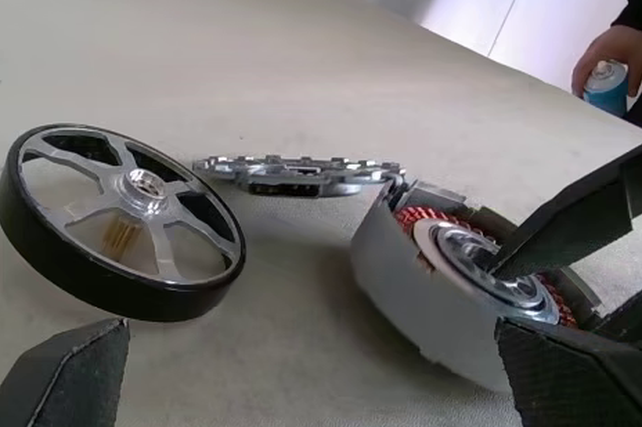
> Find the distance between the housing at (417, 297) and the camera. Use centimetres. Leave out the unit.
18.4
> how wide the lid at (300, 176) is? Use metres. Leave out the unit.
0.018
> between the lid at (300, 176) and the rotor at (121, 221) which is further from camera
lid
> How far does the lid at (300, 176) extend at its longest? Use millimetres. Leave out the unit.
86
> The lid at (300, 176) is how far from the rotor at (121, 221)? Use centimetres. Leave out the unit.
8.2
